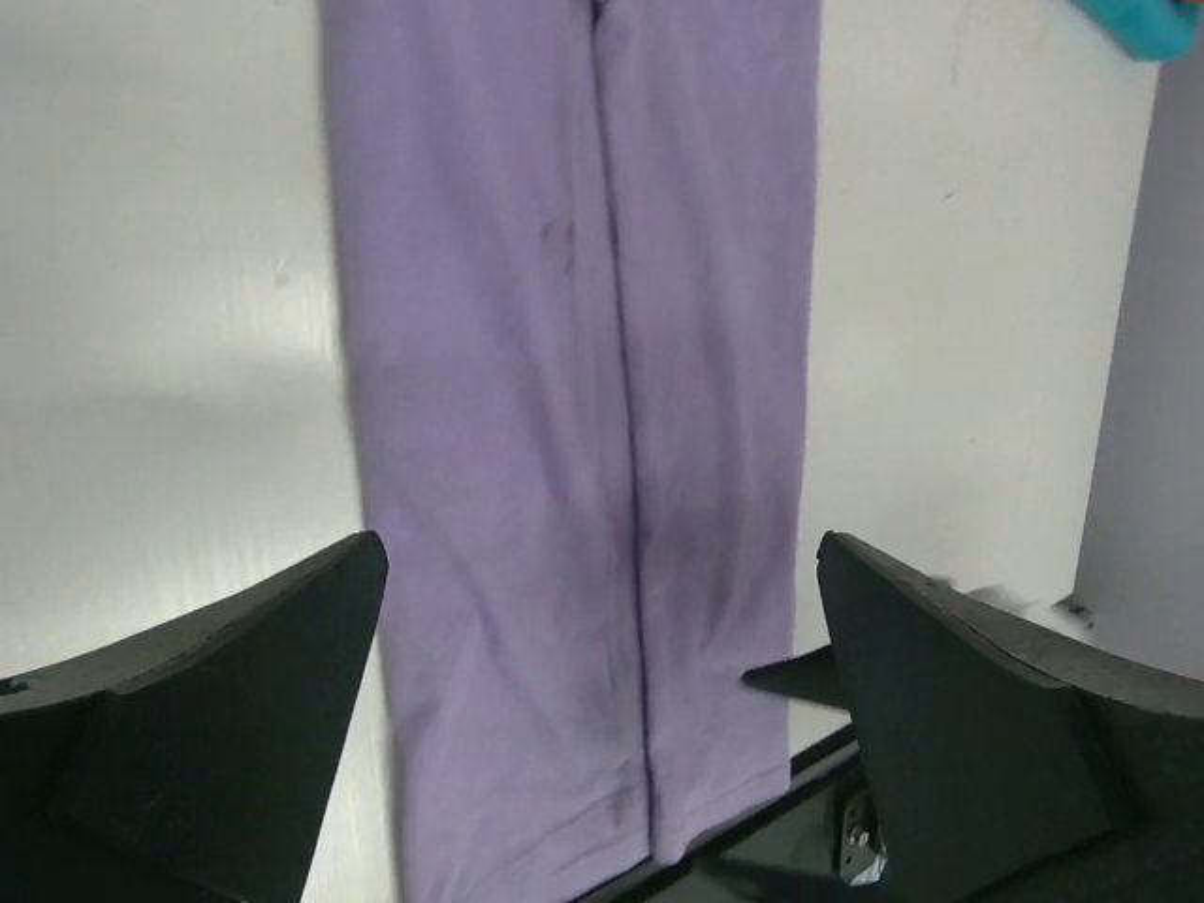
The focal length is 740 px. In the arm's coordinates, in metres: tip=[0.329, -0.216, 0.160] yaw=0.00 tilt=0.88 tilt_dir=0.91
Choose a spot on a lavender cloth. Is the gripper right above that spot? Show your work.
Lavender cloth: pixel (574, 183)
Going straight down, the gripper lands at: (346, 441)
Error right in the image ≈ 0.093 m
Error up in the image ≈ 0.093 m
Image right, in the arm's axes = (cos(yaw), sin(yaw)) = (cos(0.00), sin(0.00)) = (1.000, 0.000)
Image up, in the arm's axes = (-sin(yaw), cos(yaw)) = (0.000, 1.000)
Move = error right × image right + error up × image up = 0.093 × (1.000, 0.000) + 0.093 × (0.000, 1.000) = (0.093, 0.093) m
Goal = tip + move = (0.329, -0.216) + (0.093, 0.093) = (0.422, -0.123) m
Length of the move = √(0.093² + 0.093²) = 0.132 m
Lined up (within 0.02 m)? 0.132 ≥ 0.02, so no
